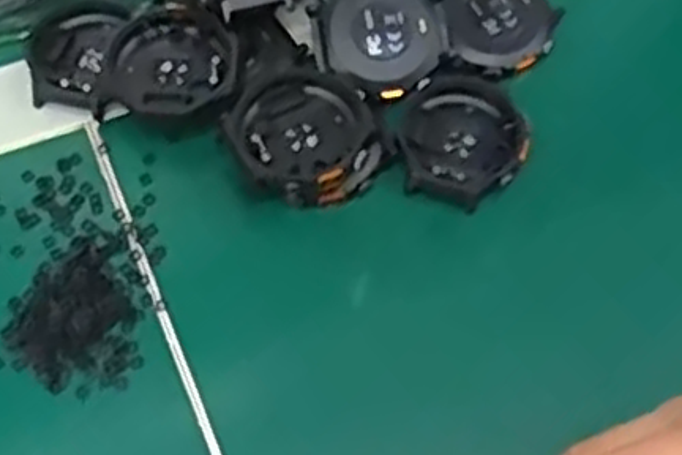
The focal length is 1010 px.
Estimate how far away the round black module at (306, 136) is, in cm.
37.5
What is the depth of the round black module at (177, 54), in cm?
38.3
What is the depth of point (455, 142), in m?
0.38
